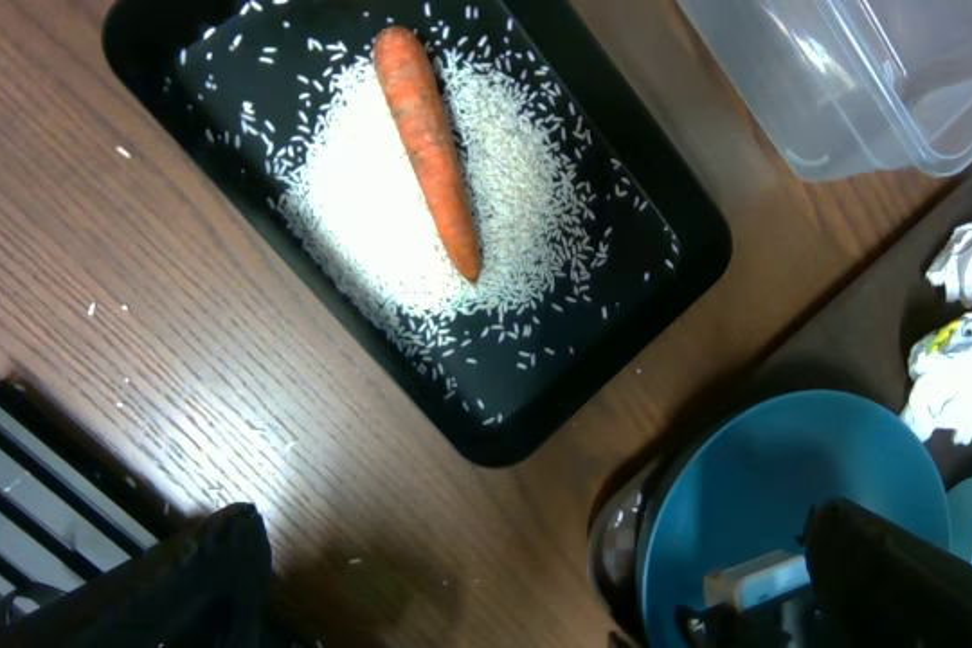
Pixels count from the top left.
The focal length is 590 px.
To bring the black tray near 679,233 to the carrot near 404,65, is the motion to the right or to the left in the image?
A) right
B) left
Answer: B) left
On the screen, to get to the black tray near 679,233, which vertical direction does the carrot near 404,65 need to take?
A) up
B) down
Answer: B) down
